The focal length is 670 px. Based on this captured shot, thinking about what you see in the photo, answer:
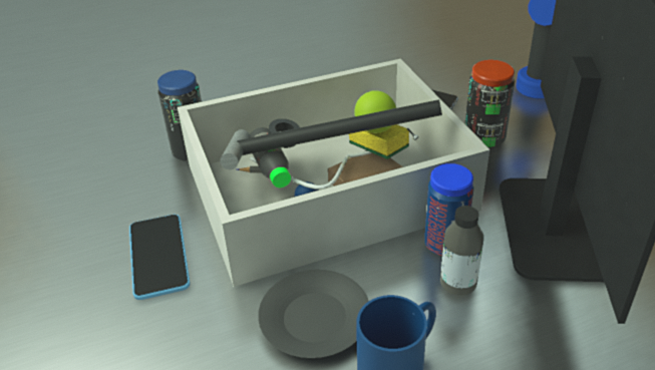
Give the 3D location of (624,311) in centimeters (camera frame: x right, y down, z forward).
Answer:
(33.1, 14.1, 73.2)

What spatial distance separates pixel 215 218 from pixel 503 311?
1.360 ft

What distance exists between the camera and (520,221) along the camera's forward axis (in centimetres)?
100.8

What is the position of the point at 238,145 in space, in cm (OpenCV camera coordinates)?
(-13.6, -6.0, 102.4)

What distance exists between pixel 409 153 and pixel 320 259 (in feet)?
0.955

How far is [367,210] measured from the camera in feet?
3.115

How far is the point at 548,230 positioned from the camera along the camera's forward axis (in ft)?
3.196

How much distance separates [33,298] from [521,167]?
779 millimetres

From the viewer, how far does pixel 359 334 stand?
0.743 metres

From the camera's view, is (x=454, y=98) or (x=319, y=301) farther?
(x=454, y=98)

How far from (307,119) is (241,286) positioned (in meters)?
0.358

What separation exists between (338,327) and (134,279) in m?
0.299

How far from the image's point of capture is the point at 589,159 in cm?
85.9

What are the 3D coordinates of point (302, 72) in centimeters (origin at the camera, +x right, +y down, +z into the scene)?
(-5.2, -23.6, 139.7)

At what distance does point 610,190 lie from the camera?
776mm

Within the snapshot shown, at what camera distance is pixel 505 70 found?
110.2 centimetres

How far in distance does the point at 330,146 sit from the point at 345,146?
2.7 cm

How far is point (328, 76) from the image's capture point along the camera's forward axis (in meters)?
1.146

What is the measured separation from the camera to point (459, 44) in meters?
1.472
